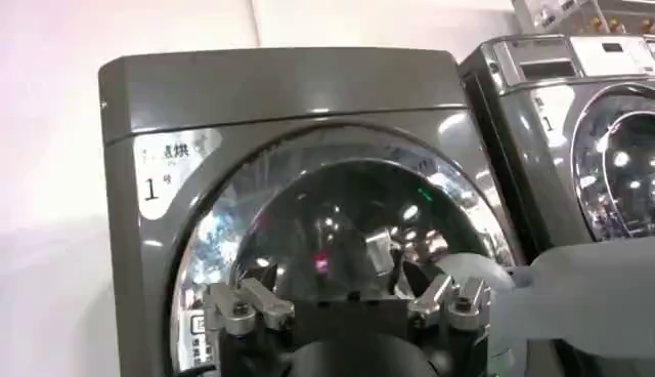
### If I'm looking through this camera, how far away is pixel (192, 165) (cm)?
18.5 cm

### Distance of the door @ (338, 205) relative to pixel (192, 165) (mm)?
93 mm

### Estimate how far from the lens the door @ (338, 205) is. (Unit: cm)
22.4 cm

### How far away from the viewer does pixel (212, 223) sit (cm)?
18.4 cm

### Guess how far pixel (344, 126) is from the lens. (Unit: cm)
21.3 cm

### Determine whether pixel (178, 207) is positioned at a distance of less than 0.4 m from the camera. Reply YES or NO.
YES

